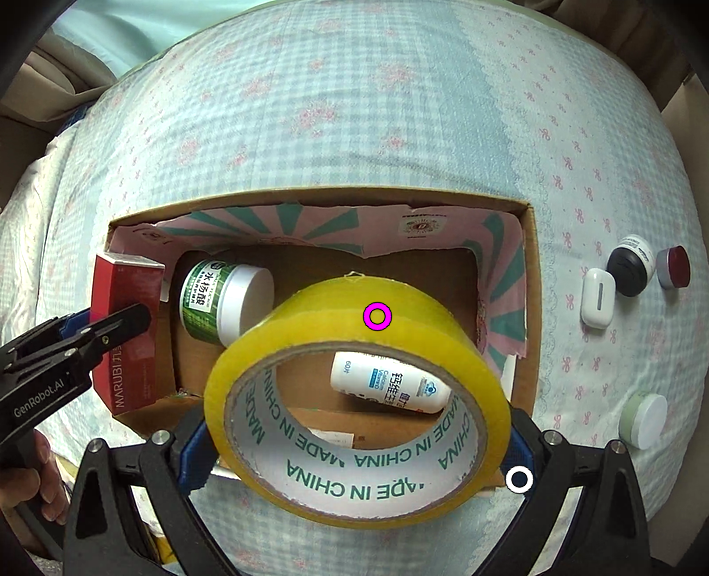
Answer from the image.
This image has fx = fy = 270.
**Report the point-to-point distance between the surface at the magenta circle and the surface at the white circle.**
Around 72 mm, point to point.

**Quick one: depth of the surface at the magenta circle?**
62 mm from the camera.

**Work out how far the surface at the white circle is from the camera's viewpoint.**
Its depth is about 62 mm.

